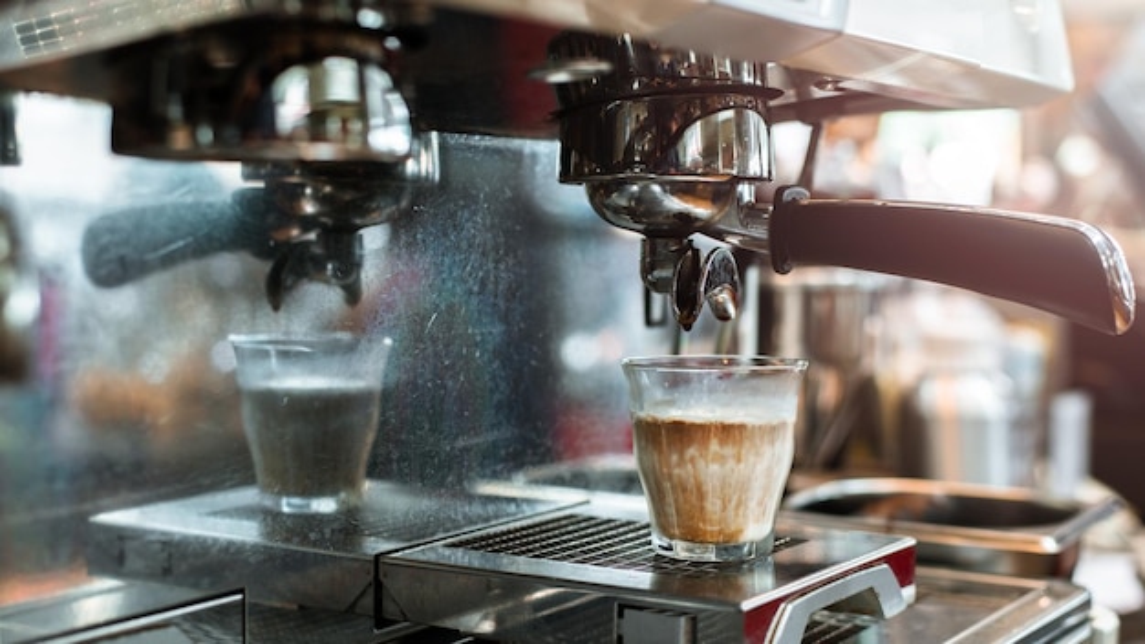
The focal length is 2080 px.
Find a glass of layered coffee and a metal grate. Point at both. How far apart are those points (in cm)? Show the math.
Glass of layered coffee: pixel (714, 450), depth ≈ 77.4 cm
Metal grate: pixel (588, 544), depth ≈ 82.0 cm
Offset across the image ≈ 6.1 cm
Depth offset = 82.0 - 77.4 = 4.6 cm
Distance = √(offset across the image² + depth offset²) = √(6.1² + 4.6²) = 7.6 cm
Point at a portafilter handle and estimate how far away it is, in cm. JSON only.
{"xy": [961, 253], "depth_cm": 75.0}
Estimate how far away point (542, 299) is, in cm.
90.7
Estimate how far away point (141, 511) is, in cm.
74.2
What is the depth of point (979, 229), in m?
0.747
